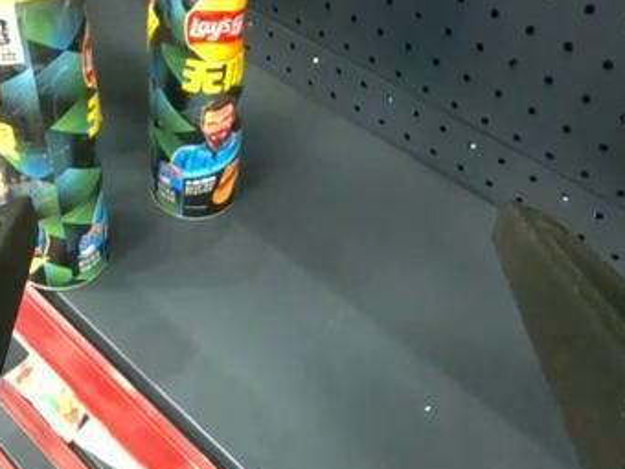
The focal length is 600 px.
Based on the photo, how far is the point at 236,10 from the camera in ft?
1.02

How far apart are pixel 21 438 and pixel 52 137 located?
0.99 metres

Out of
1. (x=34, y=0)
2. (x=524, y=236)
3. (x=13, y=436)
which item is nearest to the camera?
(x=524, y=236)

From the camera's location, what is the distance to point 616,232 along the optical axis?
45.7 cm

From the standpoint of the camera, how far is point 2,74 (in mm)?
251

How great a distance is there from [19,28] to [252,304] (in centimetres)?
22.1

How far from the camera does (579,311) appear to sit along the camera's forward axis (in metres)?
0.10

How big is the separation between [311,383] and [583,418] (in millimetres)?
273

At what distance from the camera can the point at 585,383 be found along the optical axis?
0.335 ft

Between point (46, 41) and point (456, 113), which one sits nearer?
point (46, 41)

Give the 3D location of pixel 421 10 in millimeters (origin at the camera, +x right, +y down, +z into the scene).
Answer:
(74, -158, 445)

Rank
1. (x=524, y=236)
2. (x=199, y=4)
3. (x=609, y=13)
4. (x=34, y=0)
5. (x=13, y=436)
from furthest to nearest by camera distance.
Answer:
(x=13, y=436), (x=609, y=13), (x=199, y=4), (x=34, y=0), (x=524, y=236)

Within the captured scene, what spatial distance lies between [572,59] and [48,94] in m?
0.32

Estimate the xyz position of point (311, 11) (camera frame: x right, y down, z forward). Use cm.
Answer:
(-0.3, -18.1, 50.0)

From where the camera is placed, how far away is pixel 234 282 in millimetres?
404

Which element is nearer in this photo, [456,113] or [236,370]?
[236,370]

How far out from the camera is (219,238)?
0.43m

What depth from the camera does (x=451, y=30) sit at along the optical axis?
1.454 ft

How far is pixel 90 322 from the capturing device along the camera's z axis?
0.36 metres

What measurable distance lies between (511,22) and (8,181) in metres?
0.33

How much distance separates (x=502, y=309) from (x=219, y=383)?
7.85 inches

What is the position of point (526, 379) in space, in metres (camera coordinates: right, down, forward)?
(0.129, 0.090, 0.398)

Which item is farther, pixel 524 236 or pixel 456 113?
pixel 456 113
